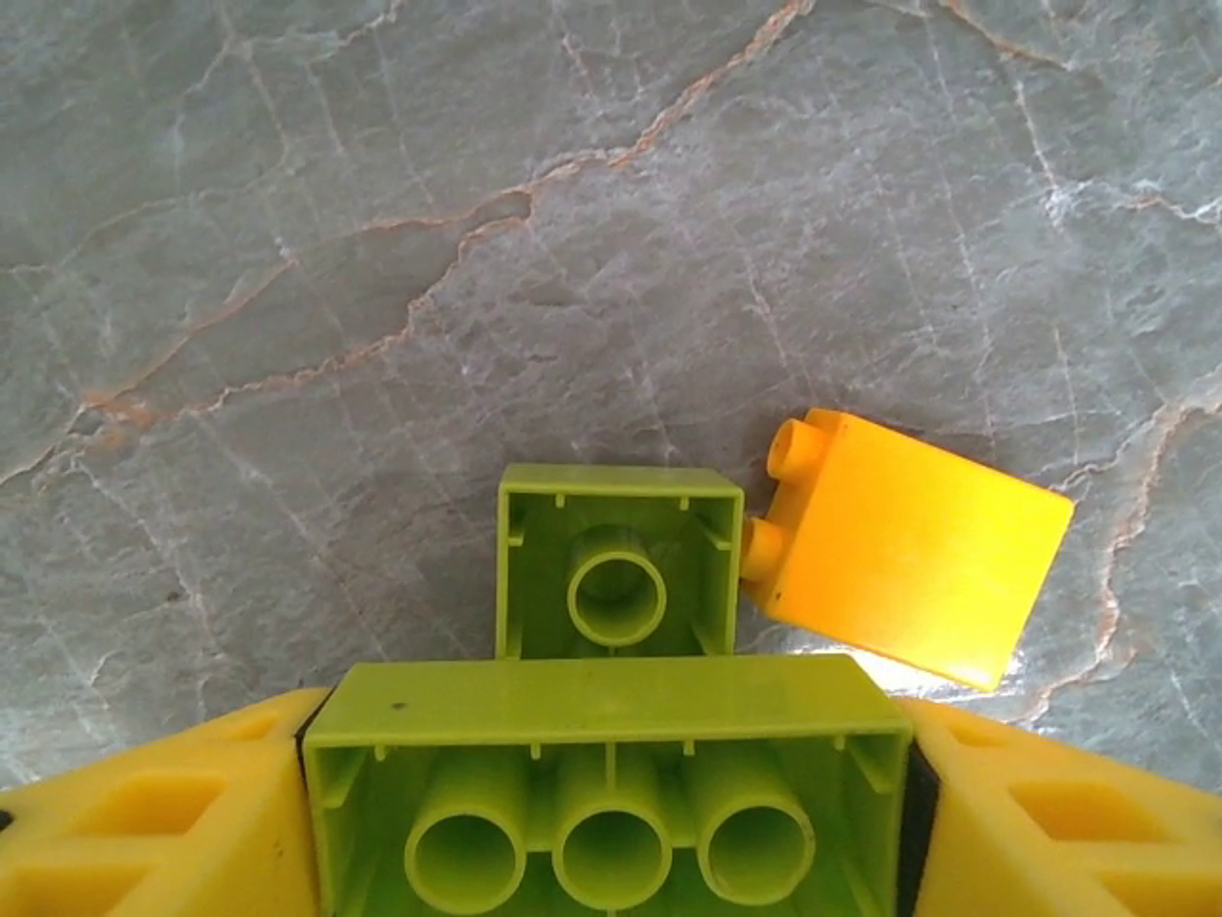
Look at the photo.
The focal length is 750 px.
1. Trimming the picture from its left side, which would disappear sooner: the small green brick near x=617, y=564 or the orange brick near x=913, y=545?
the small green brick
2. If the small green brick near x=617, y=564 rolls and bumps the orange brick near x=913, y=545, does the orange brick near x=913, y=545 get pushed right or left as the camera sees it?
right
